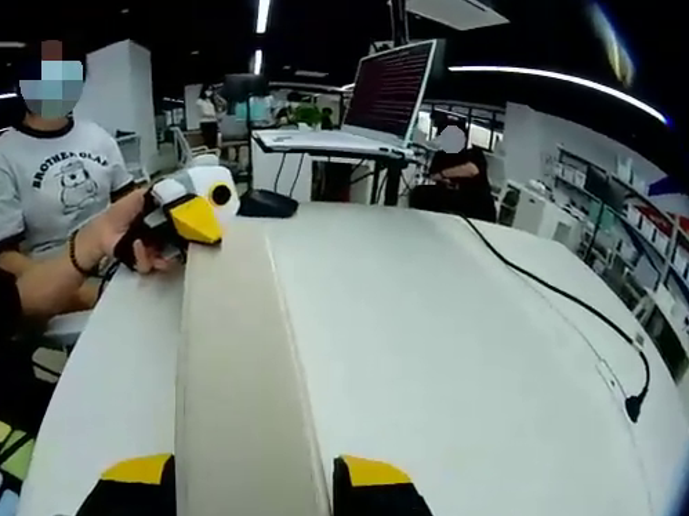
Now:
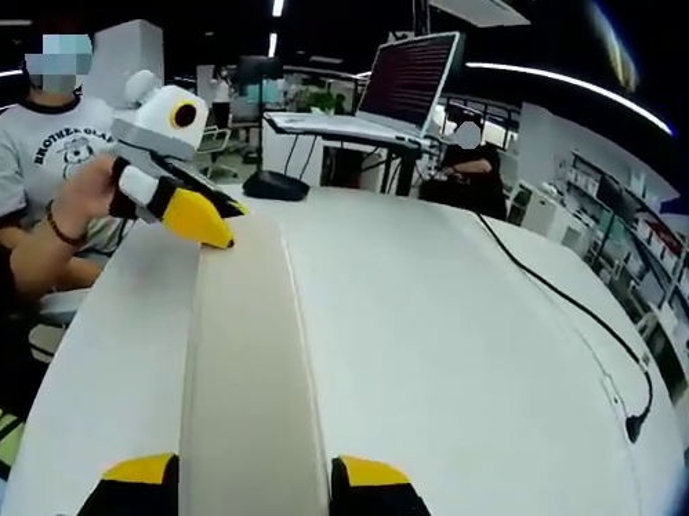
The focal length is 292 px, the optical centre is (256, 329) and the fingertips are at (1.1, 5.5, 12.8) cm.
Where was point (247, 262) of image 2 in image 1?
[237, 278]
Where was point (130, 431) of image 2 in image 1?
[133, 438]
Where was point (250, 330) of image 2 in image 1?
[241, 339]
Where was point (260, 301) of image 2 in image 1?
[249, 313]
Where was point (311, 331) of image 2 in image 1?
[302, 340]
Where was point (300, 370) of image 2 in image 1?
[290, 373]
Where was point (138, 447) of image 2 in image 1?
[140, 453]
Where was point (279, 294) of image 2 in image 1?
[267, 305]
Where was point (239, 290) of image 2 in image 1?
[230, 304]
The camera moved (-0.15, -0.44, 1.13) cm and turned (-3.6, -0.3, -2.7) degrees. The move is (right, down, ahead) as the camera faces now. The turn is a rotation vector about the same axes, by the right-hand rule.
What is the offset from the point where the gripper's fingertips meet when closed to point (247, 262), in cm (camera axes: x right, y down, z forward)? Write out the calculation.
Same point in image 1: (237, 278)
Lens distortion: small
Without the rotation = (237, 278) rotated by (3.6, 0.3, 2.7) degrees = (241, 258)
Parallax in x = 241 - 247 = -6 px, too small to triangulate
Estimated depth ≈ 16.3 cm
Right of the camera = (x - centre x) * depth / focal length = (247 - 256) * 16.3 / 292 = -0.5 cm
Down from the camera = (y - centre y) * depth / focal length = (262 - 329) * 16.3 / 292 = -3.7 cm
Offset = (right, down, depth) - fingertips = (-0.5, -3.7, 16.3) - (1.1, 5.5, 12.8) = (-1.6, -9.2, 3.5) cm
Between the fingers? no
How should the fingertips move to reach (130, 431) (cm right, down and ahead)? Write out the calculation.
Same point in image 1: (133, 438)
Lens distortion: too large to triangulate
Estimated depth ≈ 14.7 cm
Right of the camera ≈ -7.2 cm
Down from the camera ≈ 5.8 cm
Offset = (right, down, depth) - fingertips = (-7.2, 5.8, 14.7) - (1.1, 5.5, 12.8) = (-8.3, 0.3, 1.9) cm
Between the fingers? no
